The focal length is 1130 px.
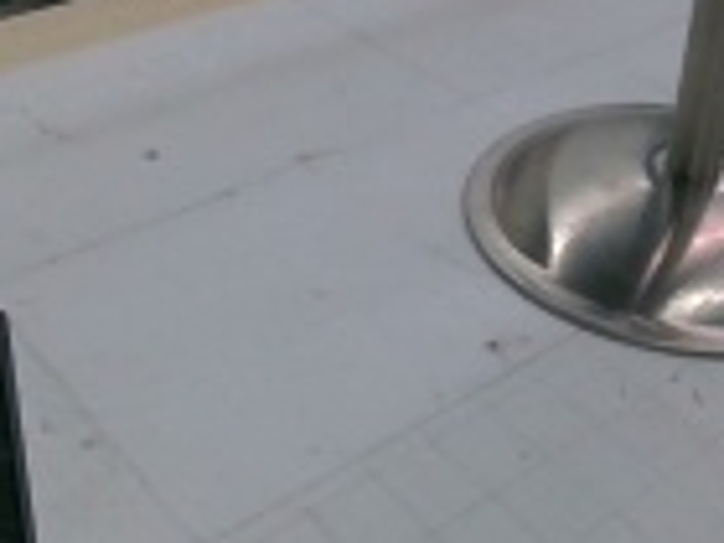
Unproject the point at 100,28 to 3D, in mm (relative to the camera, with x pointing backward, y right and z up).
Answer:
(-500, -112, 105)

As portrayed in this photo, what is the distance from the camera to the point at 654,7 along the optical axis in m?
0.538

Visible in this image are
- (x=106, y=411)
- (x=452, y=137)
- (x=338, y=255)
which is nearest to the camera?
(x=106, y=411)

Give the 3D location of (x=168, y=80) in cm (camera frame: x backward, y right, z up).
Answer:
(-46.4, -7.7, 7.7)

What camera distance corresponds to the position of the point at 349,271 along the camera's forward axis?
0.359 metres

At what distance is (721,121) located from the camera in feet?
1.191

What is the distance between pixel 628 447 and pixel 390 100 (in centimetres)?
20.3

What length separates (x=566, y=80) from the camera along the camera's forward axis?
18.65 inches

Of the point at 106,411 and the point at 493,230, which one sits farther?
the point at 493,230

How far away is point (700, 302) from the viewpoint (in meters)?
0.337

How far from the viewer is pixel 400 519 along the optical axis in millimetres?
275

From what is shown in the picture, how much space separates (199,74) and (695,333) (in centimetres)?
23.8

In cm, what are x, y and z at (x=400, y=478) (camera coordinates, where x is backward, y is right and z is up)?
(-28.6, 1.0, -5.3)

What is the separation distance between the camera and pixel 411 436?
11.76 inches

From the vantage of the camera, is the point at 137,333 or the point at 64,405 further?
the point at 137,333

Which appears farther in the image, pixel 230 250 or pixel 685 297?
pixel 230 250

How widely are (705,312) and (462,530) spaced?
0.367 ft

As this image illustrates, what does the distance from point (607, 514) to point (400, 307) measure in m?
0.098

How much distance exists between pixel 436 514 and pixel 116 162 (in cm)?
19.7

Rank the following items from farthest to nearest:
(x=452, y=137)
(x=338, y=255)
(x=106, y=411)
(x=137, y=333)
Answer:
(x=452, y=137), (x=338, y=255), (x=137, y=333), (x=106, y=411)

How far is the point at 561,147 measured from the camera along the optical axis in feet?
1.331

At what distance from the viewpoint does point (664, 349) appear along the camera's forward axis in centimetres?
32.7

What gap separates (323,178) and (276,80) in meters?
0.079
